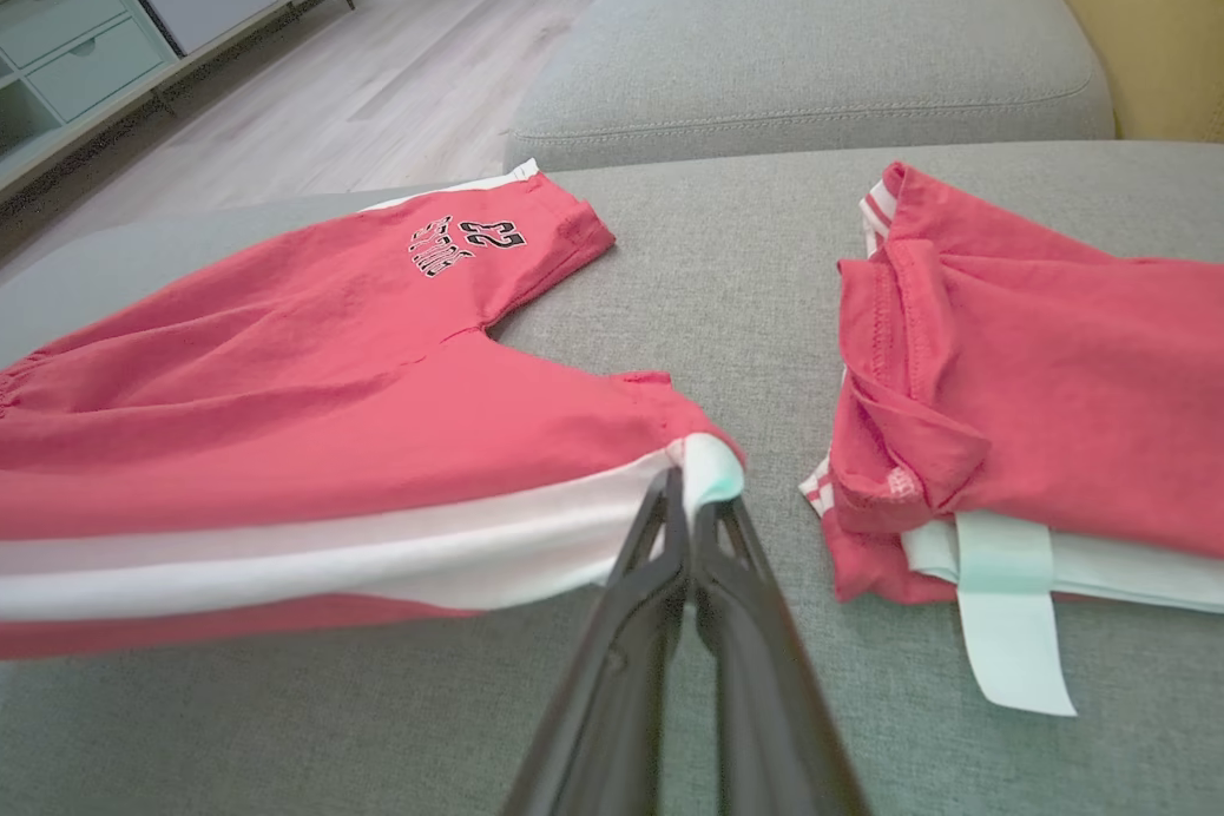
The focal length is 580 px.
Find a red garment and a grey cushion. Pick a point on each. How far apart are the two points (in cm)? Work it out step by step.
Red garment: at (1173, 405), depth ≈ 16.8 cm
Grey cushion: at (723, 59), depth ≈ 51.3 cm
Gap across the image ≈ 34.7 cm
Depth gap = 51.3 - 16.8 = 34.5 cm
Distance = sqrt(gap across the image^2 + depth gap^2) = sqrt(34.7^2 + 34.5^2) = 48.9 cm
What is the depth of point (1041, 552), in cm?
16.3
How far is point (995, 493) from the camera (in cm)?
16.0
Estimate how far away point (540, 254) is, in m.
0.293
